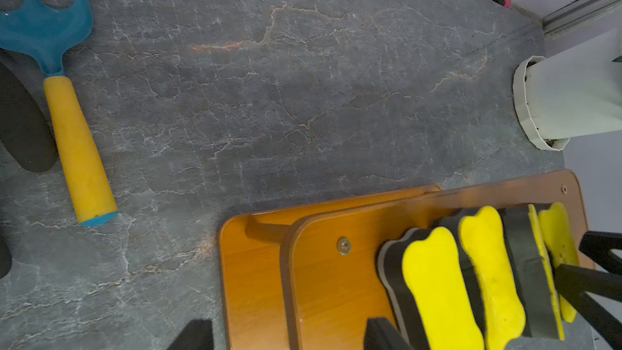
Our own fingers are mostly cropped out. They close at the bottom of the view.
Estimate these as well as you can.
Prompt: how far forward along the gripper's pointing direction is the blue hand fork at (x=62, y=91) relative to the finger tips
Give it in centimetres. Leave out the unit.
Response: 14.5

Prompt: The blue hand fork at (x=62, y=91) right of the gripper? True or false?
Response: false

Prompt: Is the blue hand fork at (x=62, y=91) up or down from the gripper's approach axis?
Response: up

